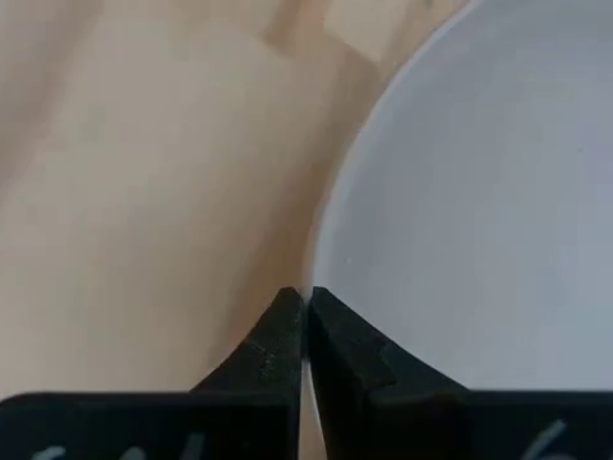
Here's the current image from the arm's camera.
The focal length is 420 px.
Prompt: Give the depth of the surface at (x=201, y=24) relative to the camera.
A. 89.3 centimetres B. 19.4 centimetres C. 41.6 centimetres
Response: B

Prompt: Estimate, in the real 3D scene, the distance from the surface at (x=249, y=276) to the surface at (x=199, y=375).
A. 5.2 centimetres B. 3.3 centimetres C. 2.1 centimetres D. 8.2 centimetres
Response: A

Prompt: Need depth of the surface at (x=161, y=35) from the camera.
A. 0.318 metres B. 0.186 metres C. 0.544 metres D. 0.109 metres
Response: B

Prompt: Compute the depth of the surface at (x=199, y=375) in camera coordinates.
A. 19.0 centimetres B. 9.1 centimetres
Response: A

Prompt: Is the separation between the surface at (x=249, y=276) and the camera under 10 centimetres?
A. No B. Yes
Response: A

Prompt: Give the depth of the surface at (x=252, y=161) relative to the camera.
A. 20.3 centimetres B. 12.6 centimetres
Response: A

